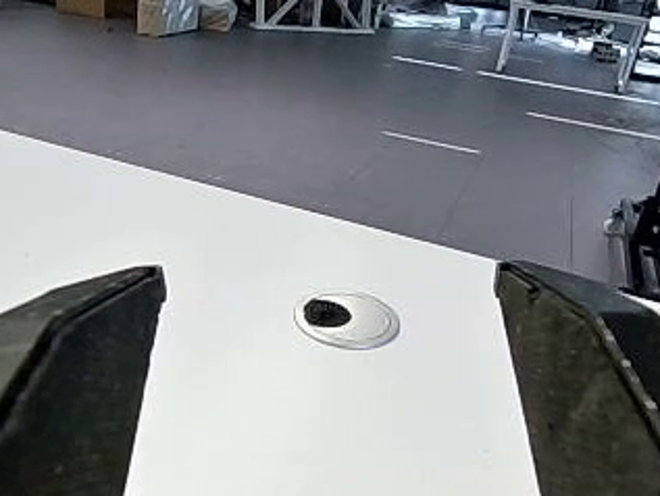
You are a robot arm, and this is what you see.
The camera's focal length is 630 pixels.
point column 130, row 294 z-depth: 0.087 m.
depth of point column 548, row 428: 0.084 m.
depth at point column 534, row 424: 0.090 m.
